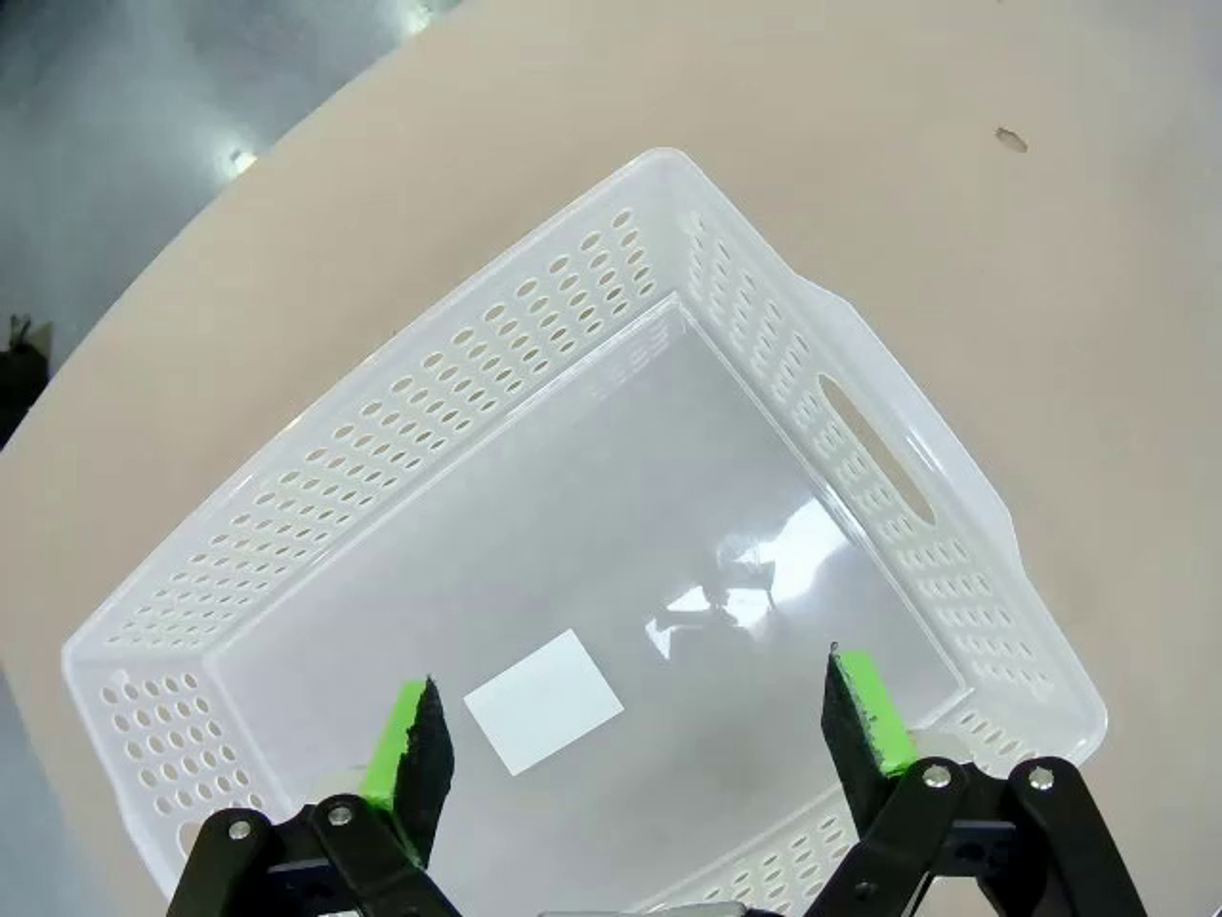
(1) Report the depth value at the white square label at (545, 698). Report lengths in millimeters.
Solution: Somewhere near 242 millimetres.
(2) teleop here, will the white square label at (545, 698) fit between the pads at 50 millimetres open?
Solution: Yes
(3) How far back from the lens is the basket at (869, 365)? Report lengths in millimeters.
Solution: Somewhere near 169 millimetres.
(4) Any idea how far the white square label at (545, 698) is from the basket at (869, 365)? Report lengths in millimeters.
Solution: Roughly 160 millimetres in a straight line.
